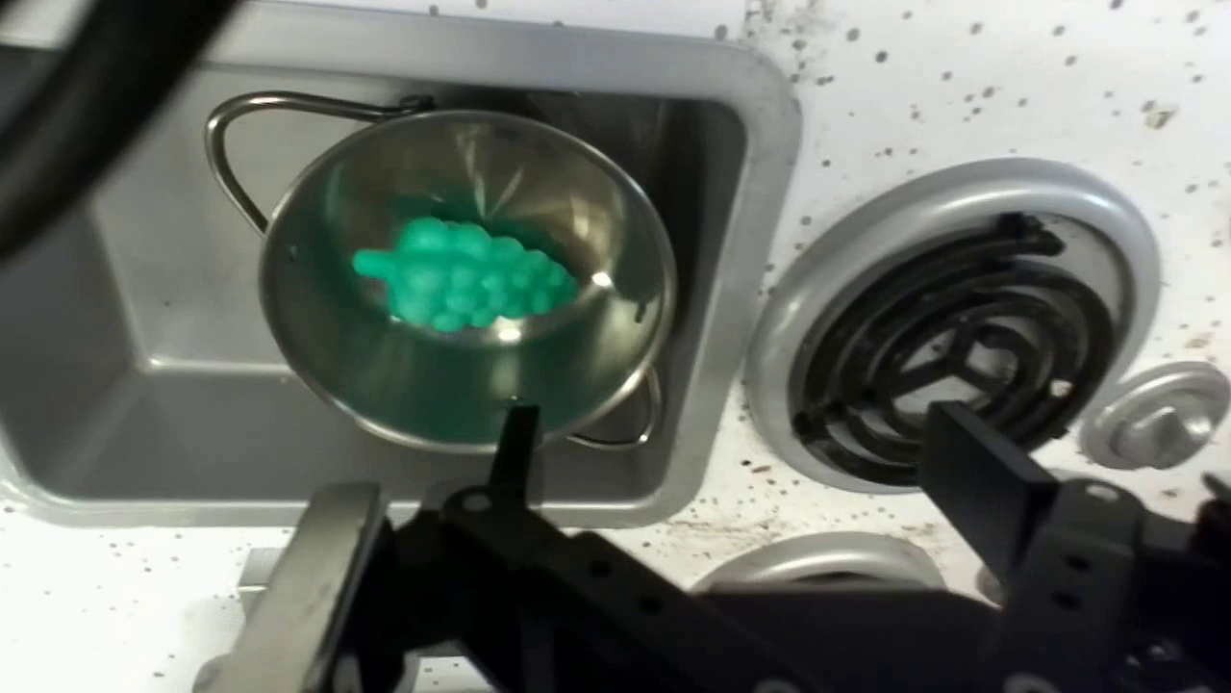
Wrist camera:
Actual length of the green grapes at x=466, y=275, please.
~7.1 centimeters
Please compare the sink at x=222, y=433 and the stove at x=950, y=361 and say which is nearer to the camera.
the stove
depth of the silver pot at x=451, y=398
~24.4 centimeters
